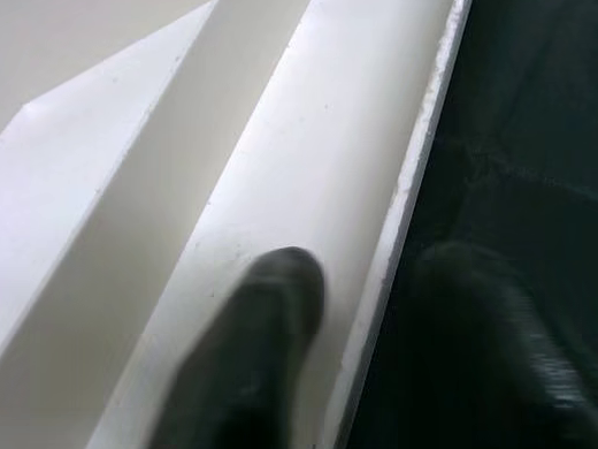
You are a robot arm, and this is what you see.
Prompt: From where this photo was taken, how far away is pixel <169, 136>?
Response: 126 mm

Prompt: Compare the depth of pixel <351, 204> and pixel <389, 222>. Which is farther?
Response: pixel <351, 204>

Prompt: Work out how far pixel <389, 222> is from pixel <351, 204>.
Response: 37 mm

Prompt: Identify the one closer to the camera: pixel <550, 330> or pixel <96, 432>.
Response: pixel <550, 330>

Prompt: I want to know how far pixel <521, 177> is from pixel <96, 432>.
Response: 123 mm

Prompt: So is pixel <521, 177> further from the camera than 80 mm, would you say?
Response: yep

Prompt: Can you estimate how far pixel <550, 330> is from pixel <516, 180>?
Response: 62 mm

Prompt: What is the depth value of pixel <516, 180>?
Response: 115 mm

